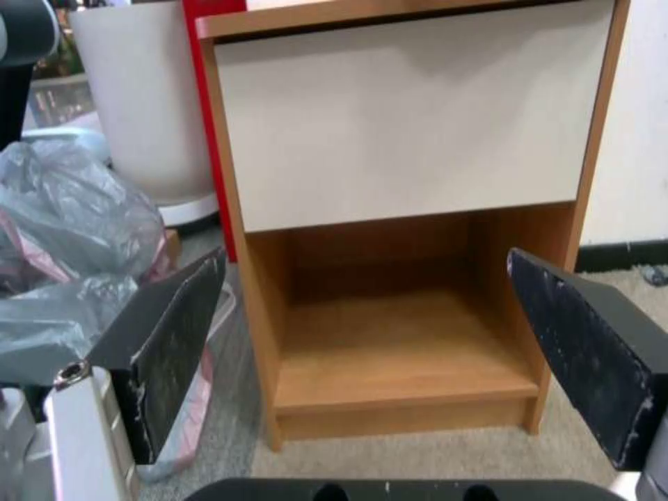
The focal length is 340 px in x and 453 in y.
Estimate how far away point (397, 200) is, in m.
0.354
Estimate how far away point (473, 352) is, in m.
0.512
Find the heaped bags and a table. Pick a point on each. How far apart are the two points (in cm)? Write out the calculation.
Heaped bags: at (69, 229), depth: about 60.7 cm
Table: at (410, 126), depth: about 32.6 cm
Offset across the image: about 54.8 cm
Depth offset = 60.7 - 32.6 = 28.1 cm
Total distance = sqrt(offset across the image^2 + depth offset^2) = sqrt(54.8^2 + 28.1^2) = 61.6 cm
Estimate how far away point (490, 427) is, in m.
0.493
